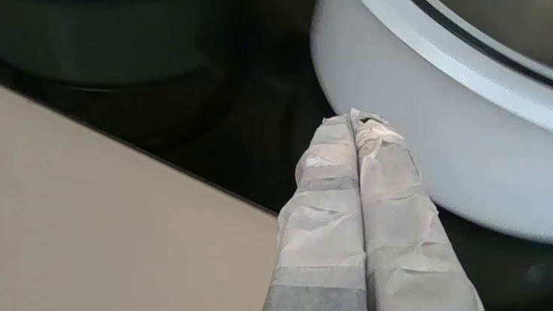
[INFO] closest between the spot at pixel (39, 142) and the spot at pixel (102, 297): spot at pixel (102, 297)
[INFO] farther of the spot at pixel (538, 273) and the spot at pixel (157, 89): spot at pixel (157, 89)
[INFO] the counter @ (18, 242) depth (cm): 28.0
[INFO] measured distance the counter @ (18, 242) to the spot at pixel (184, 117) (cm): 12.4
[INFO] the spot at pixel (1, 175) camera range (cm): 30.4
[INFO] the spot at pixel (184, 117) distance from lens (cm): 34.0
